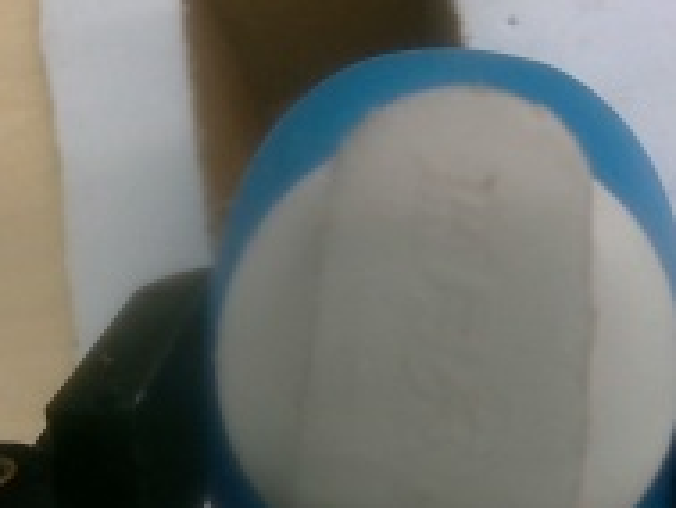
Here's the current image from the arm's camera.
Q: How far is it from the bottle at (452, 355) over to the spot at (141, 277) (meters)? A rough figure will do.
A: 0.40m
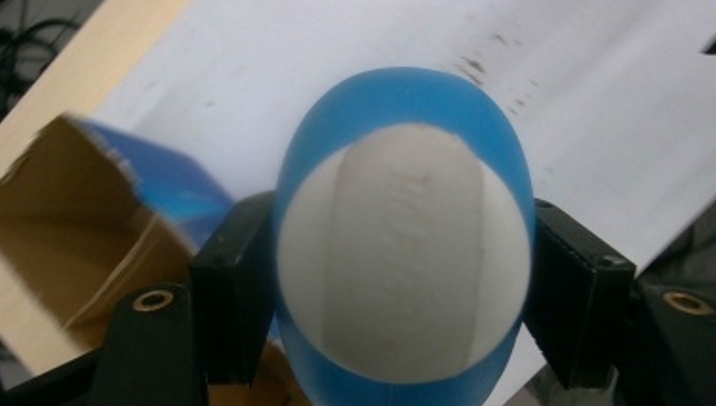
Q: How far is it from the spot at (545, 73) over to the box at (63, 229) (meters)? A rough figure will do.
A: 0.44m
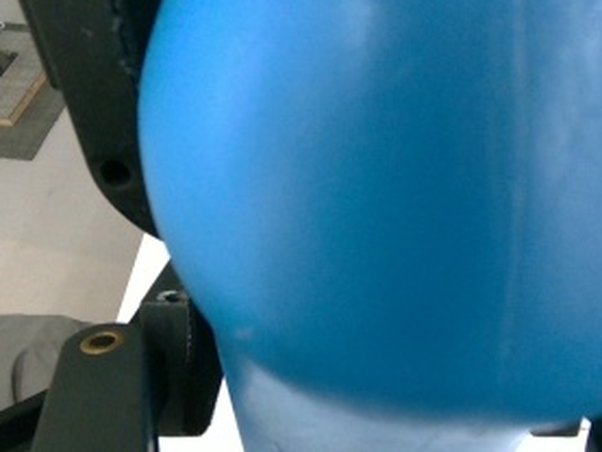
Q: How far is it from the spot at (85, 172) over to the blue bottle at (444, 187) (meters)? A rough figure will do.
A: 1.39m
